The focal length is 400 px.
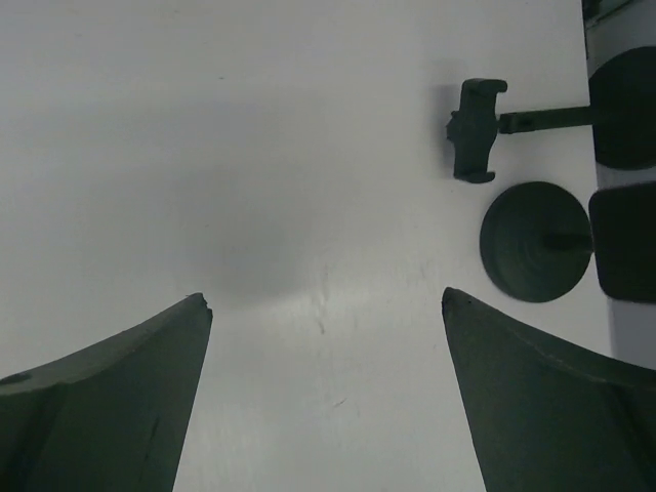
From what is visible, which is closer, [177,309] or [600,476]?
[600,476]

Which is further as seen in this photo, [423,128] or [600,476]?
[423,128]

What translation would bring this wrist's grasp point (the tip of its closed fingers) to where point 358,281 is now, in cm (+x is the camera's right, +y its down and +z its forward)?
(2.6, 0.8, 18.6)

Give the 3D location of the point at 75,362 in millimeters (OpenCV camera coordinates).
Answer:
(-55, 24, 86)

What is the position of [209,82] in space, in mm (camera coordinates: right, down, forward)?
(-91, -129, 304)

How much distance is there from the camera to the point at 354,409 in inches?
13.29

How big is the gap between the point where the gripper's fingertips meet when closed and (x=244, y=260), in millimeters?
177

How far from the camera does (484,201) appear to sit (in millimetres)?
359

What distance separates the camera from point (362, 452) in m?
0.340

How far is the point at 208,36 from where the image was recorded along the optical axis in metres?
0.303

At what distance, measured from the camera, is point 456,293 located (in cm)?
13.7

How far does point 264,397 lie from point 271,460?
53mm

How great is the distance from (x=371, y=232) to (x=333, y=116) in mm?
100

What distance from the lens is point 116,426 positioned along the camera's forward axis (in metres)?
0.084

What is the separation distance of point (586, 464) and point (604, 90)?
425 mm

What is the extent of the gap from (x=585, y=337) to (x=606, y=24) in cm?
31.2

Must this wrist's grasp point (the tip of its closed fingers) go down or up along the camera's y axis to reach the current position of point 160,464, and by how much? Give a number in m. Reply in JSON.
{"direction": "down", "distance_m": 0.039}

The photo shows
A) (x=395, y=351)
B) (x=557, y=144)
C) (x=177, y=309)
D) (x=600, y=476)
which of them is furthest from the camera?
(x=557, y=144)

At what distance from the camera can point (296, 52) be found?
318 millimetres

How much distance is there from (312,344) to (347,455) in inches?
4.00

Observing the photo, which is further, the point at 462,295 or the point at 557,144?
the point at 557,144

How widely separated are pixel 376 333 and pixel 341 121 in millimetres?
179

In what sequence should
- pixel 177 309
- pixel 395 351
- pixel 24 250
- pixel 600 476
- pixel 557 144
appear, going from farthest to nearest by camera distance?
pixel 557 144 → pixel 395 351 → pixel 24 250 → pixel 177 309 → pixel 600 476

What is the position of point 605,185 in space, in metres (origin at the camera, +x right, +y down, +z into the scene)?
(0.271, -0.065, 0.389)

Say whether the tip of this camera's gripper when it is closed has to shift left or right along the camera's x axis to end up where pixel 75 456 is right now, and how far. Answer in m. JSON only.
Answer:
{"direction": "left", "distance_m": 0.044}

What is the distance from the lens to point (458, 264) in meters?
0.355

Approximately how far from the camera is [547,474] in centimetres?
8.0
